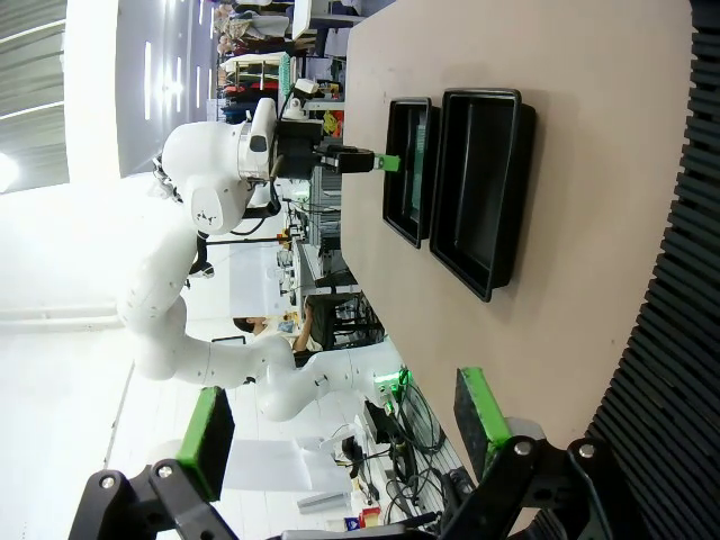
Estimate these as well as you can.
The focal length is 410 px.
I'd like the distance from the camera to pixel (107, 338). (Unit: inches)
155.0 in.

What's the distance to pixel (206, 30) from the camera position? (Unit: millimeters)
5665 mm.

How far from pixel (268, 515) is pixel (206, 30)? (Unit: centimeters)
697.3 cm.

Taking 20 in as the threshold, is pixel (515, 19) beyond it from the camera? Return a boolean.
False

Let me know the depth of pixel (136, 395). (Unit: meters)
3.308 m.

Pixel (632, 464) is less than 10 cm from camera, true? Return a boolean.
False

